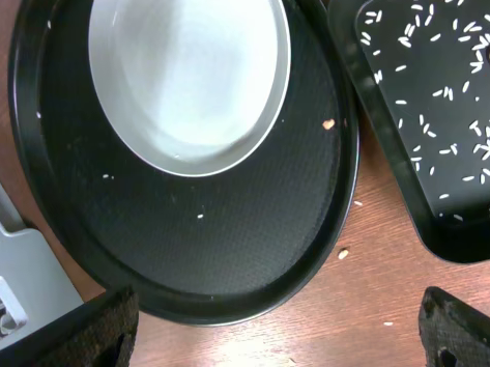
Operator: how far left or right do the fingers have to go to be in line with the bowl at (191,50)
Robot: 2.9 inches left
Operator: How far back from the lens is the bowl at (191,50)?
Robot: approx. 11.1 inches
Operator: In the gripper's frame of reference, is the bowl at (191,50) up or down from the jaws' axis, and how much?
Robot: 2.1 inches up
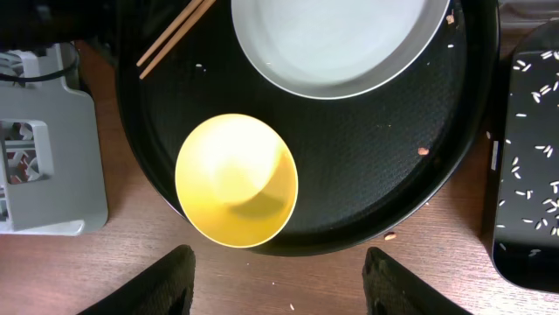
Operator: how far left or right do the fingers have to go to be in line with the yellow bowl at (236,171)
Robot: 1.7 inches left
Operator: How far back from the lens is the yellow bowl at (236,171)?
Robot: approx. 11.3 inches
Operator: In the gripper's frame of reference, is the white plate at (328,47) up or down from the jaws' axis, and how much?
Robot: 2.1 inches up
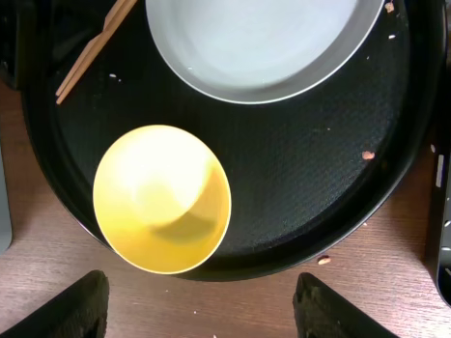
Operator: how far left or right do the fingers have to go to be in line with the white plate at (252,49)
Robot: 1.7 inches right
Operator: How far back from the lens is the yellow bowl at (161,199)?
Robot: approx. 11.3 inches
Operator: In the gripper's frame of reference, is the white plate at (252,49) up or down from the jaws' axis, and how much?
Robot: 2.2 inches up
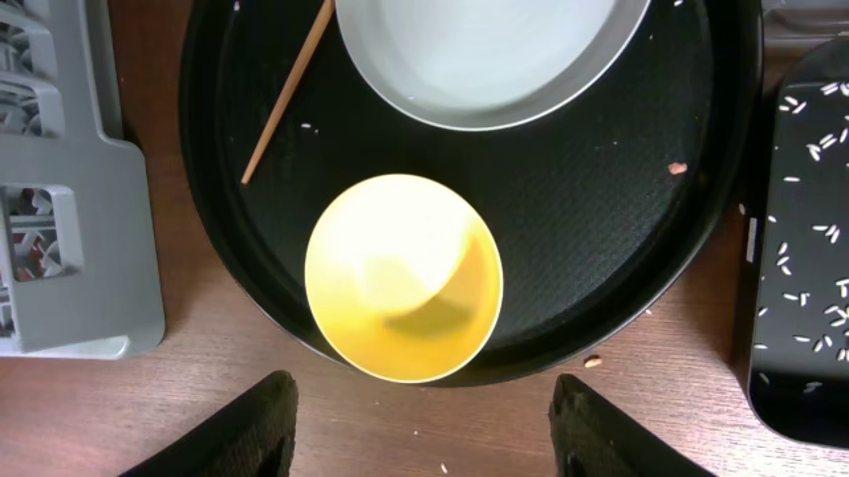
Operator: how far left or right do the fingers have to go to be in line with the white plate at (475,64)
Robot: 1.3 inches right
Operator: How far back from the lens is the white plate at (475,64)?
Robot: approx. 10.7 inches
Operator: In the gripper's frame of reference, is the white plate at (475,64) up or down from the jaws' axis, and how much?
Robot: 2.3 inches up
